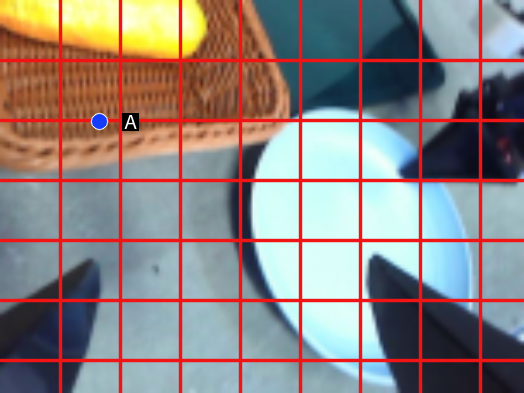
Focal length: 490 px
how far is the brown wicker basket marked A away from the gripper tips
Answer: 220 mm
